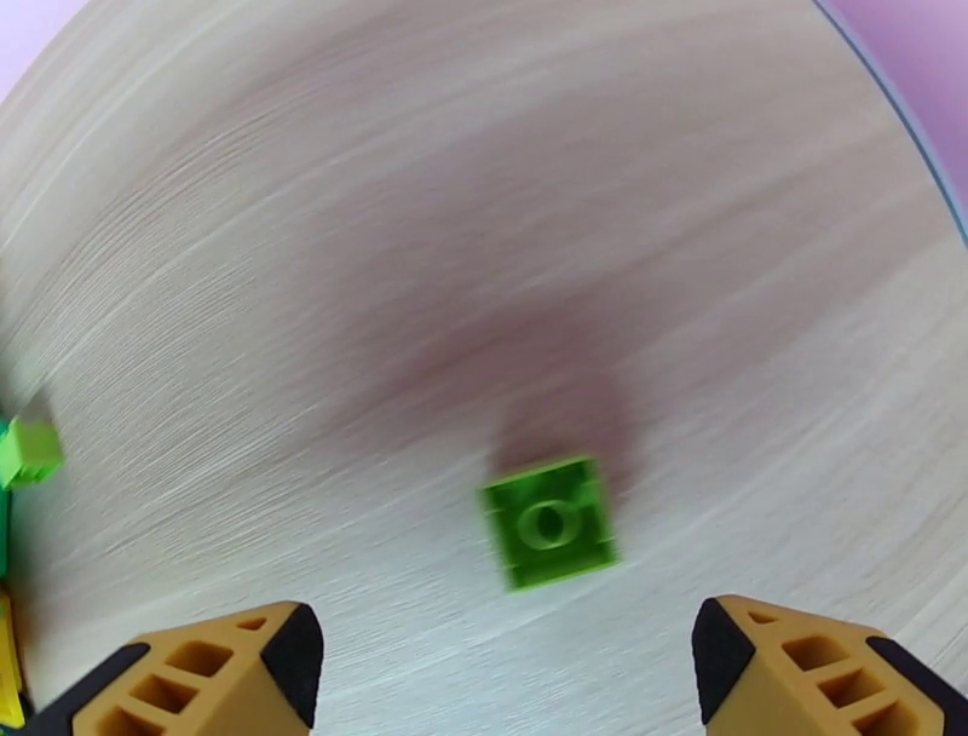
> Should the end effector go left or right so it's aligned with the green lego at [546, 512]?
Right.
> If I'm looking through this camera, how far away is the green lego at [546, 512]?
Approximately 133 mm.
